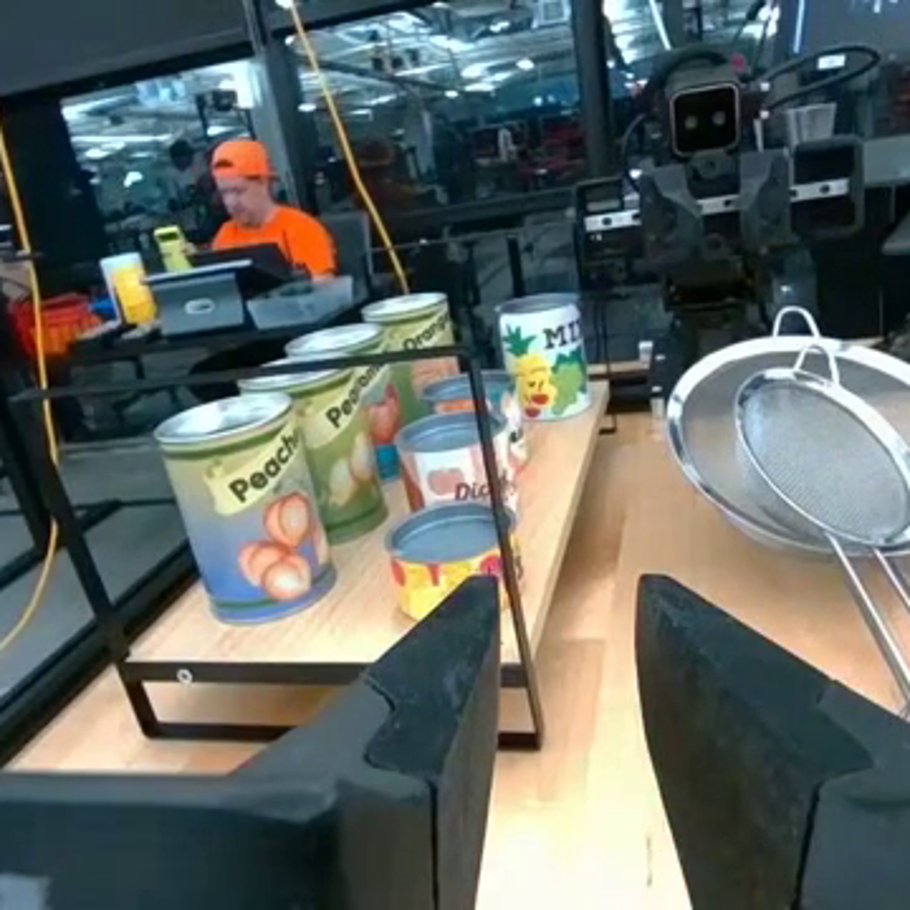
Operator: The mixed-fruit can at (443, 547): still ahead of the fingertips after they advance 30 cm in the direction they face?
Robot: no
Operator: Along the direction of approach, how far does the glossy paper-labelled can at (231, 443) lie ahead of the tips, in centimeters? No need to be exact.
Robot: 26 cm from the fingertips.
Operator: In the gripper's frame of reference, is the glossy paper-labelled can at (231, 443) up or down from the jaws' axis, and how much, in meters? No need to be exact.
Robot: Go 0.06 m down.
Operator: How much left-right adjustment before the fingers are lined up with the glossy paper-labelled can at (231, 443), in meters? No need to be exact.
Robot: Around 0.13 m left.
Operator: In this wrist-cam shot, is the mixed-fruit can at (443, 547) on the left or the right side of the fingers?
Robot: It's left for the mixed-fruit can at (443, 547).
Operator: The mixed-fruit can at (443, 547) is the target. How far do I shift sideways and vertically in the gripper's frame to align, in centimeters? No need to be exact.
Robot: Shift 3 cm left and 11 cm down.
